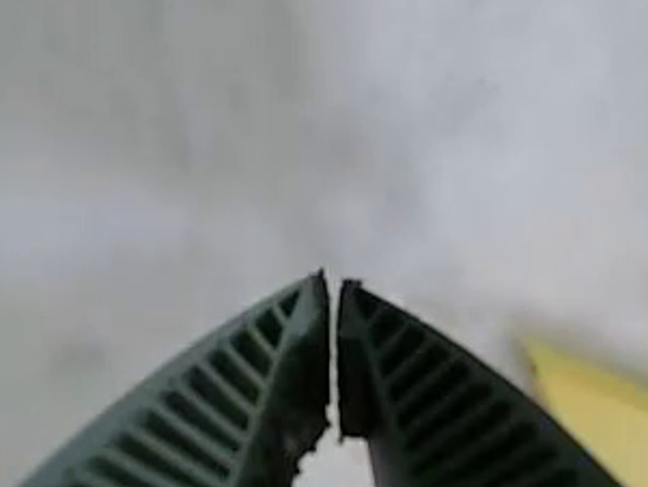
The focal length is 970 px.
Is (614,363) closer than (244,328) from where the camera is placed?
No

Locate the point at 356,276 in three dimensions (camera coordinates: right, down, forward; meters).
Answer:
(0.005, 0.005, 0.137)

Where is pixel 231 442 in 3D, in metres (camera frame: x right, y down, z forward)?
(-0.009, 0.019, 0.099)

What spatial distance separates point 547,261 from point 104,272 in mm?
62

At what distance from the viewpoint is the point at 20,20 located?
0.128 m

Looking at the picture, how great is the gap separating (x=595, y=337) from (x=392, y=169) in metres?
0.038

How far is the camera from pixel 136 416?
0.331 feet

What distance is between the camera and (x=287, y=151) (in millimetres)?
132

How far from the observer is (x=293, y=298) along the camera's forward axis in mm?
118

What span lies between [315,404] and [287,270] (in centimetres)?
2.5

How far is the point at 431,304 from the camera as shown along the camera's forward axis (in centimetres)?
13.8

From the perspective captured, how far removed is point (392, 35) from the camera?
12.6 cm

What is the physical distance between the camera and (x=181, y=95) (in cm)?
13.0

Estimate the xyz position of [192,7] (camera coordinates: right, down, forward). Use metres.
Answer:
(-0.017, -0.031, 0.126)

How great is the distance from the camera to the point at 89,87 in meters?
0.130

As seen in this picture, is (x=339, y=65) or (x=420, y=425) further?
(x=339, y=65)

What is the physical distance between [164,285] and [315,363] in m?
0.031

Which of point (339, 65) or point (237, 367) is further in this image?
point (339, 65)

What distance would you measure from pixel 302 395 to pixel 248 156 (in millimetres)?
36

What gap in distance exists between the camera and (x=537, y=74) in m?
0.127

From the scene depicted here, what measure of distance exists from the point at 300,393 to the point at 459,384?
0.018 meters
